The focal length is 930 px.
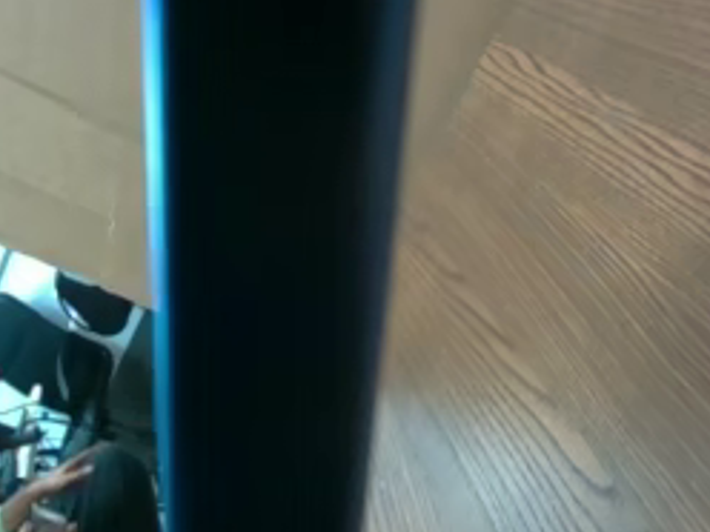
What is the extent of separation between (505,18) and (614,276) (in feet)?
1.192

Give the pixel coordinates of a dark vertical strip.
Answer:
(261,267)

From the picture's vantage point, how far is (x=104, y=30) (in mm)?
837

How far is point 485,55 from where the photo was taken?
85.8cm

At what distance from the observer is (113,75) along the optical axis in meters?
0.852

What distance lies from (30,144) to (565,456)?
57.5 cm

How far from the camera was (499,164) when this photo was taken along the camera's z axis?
75.3 centimetres

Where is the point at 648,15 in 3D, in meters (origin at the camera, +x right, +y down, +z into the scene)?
(0.190, -0.163, 0.653)

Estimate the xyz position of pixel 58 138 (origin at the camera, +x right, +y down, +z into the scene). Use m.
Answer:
(-0.279, -0.119, 0.860)

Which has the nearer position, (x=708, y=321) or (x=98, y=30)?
(x=708, y=321)

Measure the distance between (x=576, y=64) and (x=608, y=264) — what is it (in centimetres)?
19.8

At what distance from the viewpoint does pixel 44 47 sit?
831mm

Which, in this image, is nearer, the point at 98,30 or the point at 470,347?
the point at 470,347

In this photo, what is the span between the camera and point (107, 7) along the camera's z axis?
831 mm

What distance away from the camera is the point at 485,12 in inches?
34.11

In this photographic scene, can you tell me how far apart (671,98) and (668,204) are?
0.078m

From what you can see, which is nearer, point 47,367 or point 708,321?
point 708,321

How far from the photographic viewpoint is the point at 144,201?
0.898 metres
